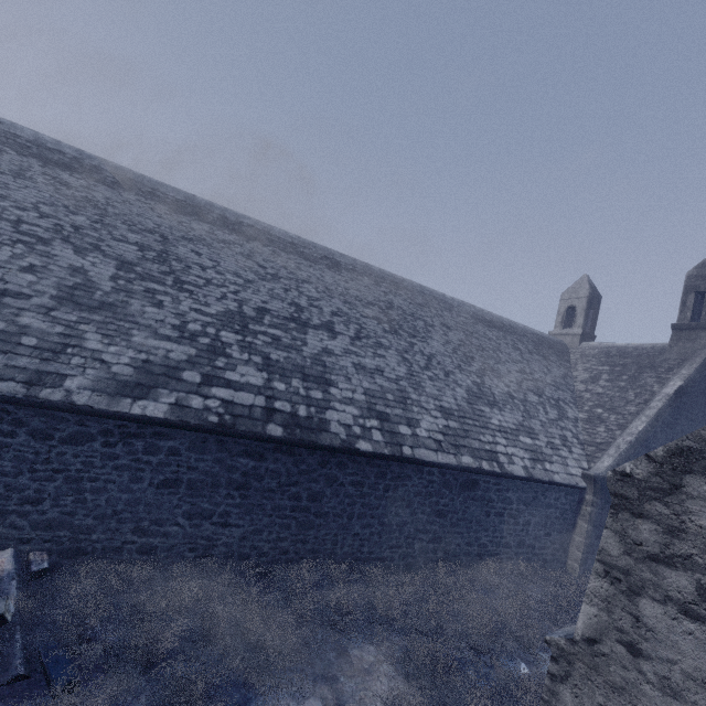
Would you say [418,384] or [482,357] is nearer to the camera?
[418,384]

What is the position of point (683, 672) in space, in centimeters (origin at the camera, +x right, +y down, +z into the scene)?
(285, 275, 304)

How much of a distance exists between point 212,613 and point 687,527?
5903mm

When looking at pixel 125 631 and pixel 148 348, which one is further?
pixel 148 348

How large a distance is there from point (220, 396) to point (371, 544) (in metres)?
4.78

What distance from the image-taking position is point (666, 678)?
3.11 m

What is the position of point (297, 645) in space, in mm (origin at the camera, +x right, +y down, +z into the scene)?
(-835, 4392, 5293)

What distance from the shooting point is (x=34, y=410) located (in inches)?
220

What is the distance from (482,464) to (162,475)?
7.39 m

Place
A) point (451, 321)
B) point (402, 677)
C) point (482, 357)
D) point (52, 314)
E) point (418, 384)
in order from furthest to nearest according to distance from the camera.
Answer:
point (451, 321), point (482, 357), point (418, 384), point (52, 314), point (402, 677)

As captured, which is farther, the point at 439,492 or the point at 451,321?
the point at 451,321

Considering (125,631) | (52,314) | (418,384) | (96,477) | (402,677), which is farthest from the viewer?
(418,384)

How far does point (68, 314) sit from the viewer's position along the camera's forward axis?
266 inches

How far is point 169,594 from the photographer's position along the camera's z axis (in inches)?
230

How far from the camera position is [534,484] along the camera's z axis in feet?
33.3

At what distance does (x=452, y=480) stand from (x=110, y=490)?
24.0 ft

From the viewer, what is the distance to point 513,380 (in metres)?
13.5

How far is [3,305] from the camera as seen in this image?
627cm

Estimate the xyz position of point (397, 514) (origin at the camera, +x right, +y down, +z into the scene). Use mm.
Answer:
(1054, 3813, 8328)

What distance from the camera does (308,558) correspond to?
749 cm

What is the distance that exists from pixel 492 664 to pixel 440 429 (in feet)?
15.4

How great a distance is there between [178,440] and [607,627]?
255 inches

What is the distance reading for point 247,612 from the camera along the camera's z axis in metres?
5.56
